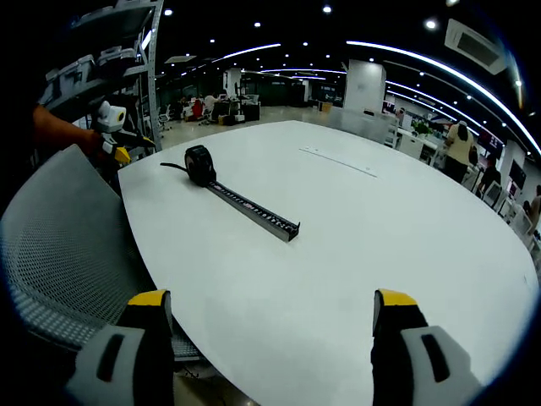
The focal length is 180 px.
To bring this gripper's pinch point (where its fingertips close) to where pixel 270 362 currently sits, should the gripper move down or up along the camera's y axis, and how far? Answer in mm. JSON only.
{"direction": "down", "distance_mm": 92}

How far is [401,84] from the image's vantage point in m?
3.942

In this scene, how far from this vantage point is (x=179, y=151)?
0.600 m

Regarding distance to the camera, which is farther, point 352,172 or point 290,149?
point 290,149

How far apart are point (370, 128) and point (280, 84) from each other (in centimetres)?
595.0

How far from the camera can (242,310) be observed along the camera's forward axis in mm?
179

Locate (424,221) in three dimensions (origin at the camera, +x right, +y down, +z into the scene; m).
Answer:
(0.371, 0.029, 0.322)

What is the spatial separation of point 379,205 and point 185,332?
0.436m

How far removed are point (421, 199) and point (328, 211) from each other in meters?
0.353

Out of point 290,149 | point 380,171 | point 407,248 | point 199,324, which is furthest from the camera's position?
point 290,149

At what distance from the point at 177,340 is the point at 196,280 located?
0.286ft

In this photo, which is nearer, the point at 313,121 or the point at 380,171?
the point at 380,171

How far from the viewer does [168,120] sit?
4.976 meters

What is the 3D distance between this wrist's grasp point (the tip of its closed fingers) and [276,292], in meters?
0.086

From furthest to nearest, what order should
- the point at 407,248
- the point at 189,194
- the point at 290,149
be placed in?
the point at 290,149 → the point at 189,194 → the point at 407,248

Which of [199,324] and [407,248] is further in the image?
[407,248]

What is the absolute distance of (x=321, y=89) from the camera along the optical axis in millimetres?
5337

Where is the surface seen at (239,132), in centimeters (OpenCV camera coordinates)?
(-17.1, -38.8, 83.4)

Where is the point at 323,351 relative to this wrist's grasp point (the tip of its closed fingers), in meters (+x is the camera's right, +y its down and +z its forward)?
(0.049, 0.089, 0.014)

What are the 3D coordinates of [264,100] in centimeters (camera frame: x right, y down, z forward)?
(-33.4, -389.0, 554.1)

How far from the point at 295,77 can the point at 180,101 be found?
4.249 metres

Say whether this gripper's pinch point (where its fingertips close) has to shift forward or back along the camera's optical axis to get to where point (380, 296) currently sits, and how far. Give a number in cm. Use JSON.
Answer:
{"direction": "back", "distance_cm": 5.2}

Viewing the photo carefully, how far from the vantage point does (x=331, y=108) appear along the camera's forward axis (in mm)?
1186

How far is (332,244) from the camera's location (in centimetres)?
26.7

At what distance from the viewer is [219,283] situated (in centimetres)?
20.4

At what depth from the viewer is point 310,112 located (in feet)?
17.791

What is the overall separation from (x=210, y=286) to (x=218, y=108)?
5330 mm
